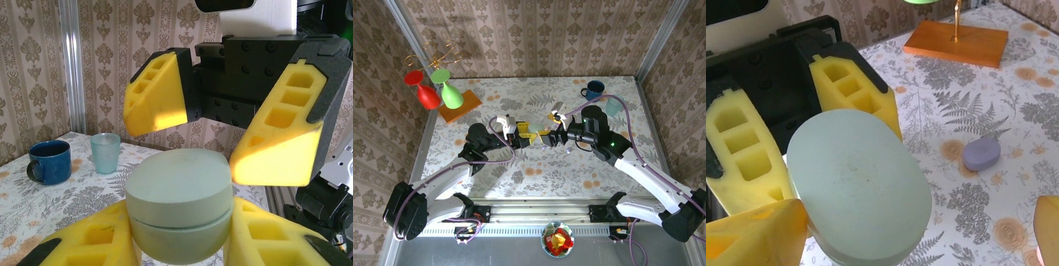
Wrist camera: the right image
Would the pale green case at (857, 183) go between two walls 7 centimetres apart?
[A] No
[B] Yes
B
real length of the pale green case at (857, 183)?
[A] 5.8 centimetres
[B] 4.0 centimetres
A
